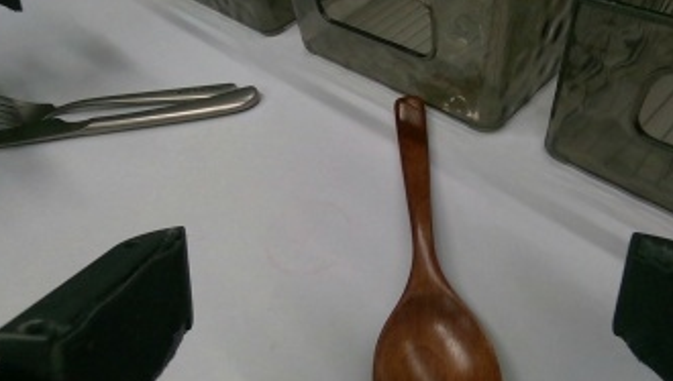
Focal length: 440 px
<question>Estimate depth: the wooden spoon at (429, 322). (Unit: centimeters) Answer in a sentence.</question>
<answer>The depth is 14.5 cm.</answer>
<question>How far away does the spot at pixel (623, 182) sit from the point where this was shot (centimeters)? Answer in a sentence.</question>
<answer>I'd estimate 17.9 cm.</answer>
<question>How much depth separates the spot at pixel (115, 284) from the spot at pixel (412, 98) (centimeters)? Tell me briefly.</question>
<answer>Estimated 16.9 cm.</answer>
